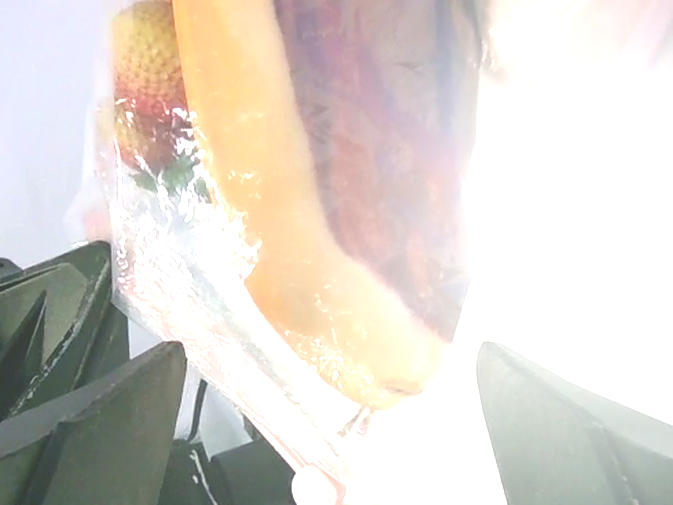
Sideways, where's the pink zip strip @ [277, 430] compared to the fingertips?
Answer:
Left: 0.6 inches.
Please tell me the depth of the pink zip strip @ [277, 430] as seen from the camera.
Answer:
6.6 inches.
